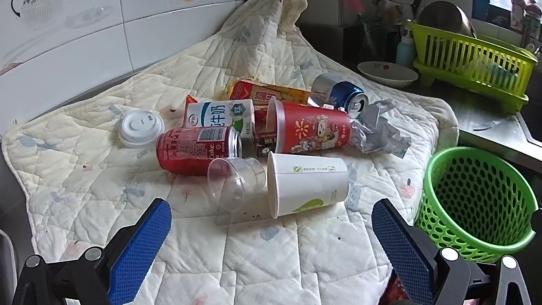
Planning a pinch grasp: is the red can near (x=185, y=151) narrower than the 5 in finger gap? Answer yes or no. Yes
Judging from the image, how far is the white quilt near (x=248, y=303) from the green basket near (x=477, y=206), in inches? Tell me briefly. My estimate is 21.9 in.
